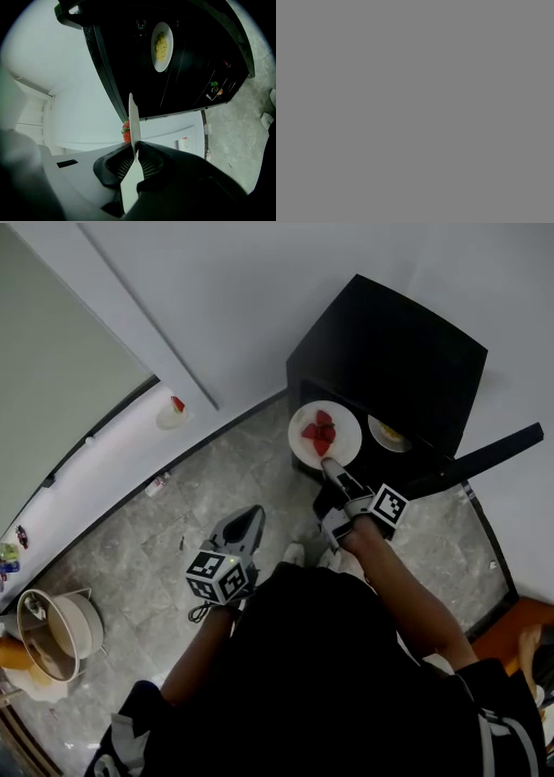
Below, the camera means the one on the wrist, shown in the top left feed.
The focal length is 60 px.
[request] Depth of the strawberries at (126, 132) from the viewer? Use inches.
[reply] 5.1 inches.
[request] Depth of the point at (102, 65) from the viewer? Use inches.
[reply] 4.2 inches.
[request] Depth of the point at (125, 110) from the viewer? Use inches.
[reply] 9.1 inches.
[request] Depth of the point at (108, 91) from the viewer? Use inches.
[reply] 6.3 inches.
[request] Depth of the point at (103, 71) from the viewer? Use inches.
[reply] 4.7 inches.
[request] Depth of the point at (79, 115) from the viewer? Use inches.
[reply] 27.6 inches.
